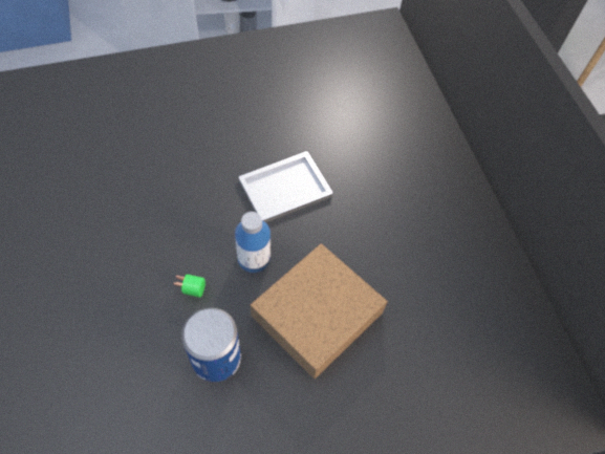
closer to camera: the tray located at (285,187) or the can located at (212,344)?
The can
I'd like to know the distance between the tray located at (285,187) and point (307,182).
4.0 cm
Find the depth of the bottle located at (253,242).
83.4 cm
